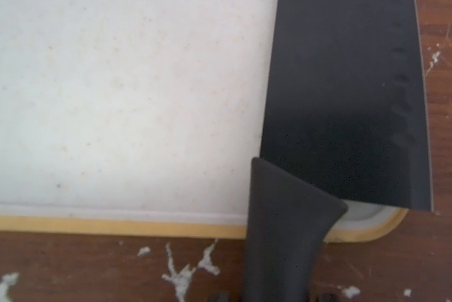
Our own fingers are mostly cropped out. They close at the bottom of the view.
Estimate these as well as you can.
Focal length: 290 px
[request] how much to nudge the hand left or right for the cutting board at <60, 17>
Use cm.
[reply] Left by 8.7 cm
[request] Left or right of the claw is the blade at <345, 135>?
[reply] Right
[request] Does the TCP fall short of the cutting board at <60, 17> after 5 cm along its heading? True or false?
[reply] True
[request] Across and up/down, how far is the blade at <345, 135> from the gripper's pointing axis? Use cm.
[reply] Right by 3.4 cm; up by 3.7 cm
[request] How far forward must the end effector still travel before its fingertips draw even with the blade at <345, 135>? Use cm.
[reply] 4.1 cm
